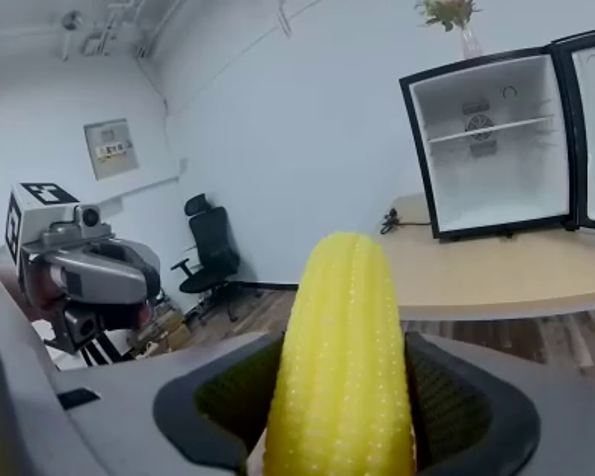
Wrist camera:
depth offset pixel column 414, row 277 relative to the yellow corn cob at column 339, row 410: 43.7 centimeters
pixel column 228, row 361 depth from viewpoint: 8.2 centimeters
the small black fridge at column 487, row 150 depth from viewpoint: 54.9 centimeters
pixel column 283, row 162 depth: 166.1 centimeters
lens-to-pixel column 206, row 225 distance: 229.7 centimeters
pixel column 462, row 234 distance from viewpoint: 53.3 centimeters
